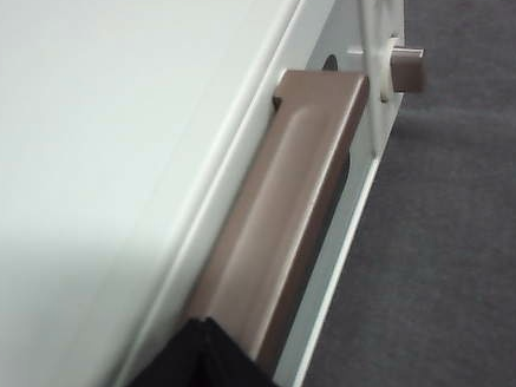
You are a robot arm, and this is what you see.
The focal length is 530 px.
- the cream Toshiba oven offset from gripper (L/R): 35 mm left.
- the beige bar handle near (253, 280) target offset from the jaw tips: 13 mm right / 9 mm up / 22 mm forward.
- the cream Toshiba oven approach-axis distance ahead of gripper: 63 mm.
